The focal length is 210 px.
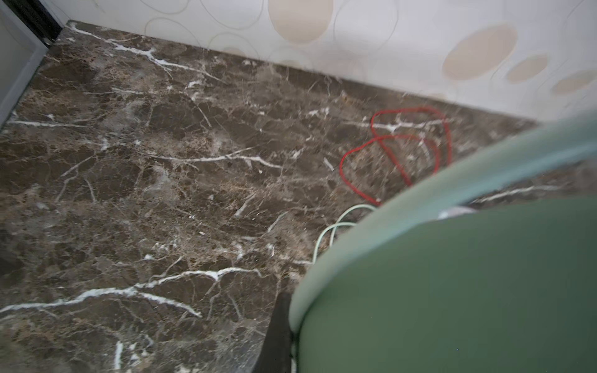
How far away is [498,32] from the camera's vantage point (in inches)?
13.71

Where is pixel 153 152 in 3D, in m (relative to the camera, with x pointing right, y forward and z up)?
(-0.217, 0.318, 0.048)

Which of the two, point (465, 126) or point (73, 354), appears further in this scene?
point (465, 126)

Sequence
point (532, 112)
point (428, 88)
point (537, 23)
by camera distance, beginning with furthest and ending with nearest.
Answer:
point (532, 112)
point (428, 88)
point (537, 23)

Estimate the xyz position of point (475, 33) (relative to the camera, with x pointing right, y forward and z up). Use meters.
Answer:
(0.302, 0.351, 0.241)

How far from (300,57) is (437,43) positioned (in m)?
0.246

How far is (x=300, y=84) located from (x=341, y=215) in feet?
0.823

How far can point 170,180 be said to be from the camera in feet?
1.019

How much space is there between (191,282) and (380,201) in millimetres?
311

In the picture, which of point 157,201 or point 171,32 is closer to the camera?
point 157,201

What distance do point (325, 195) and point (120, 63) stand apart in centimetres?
40.5

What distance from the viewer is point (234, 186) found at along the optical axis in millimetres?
325

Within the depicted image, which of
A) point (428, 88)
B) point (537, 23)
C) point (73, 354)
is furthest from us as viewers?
point (428, 88)

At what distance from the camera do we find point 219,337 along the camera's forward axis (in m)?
0.263

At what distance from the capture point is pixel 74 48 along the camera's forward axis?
13.67 inches

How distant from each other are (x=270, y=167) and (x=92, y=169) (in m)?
0.252

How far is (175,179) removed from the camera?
312 mm

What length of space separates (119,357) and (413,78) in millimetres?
629

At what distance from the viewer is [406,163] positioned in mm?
398

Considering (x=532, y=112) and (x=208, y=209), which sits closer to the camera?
(x=208, y=209)

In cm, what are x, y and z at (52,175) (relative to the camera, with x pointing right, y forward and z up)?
(-33.2, 28.5, 1.4)

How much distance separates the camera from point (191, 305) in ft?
0.879

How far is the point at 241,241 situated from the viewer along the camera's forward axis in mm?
302
